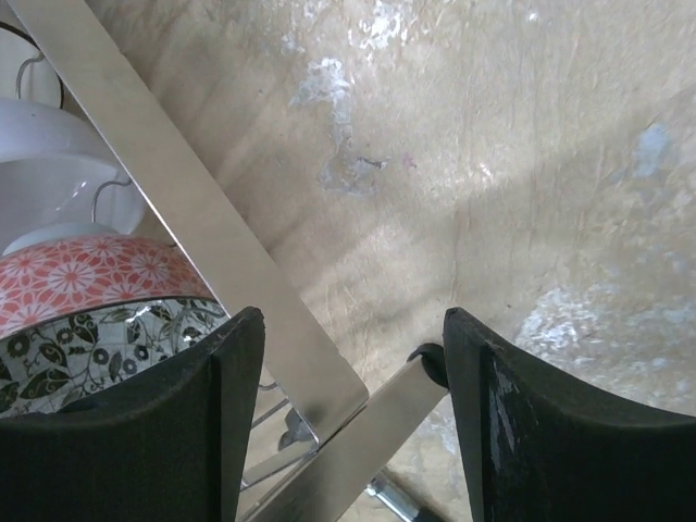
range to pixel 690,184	134 millimeters
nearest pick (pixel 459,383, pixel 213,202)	pixel 459,383
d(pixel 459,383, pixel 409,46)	120 millimeters
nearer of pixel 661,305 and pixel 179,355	pixel 179,355
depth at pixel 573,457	59 millimeters
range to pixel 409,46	172 millimeters
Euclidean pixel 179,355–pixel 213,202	77 millimeters
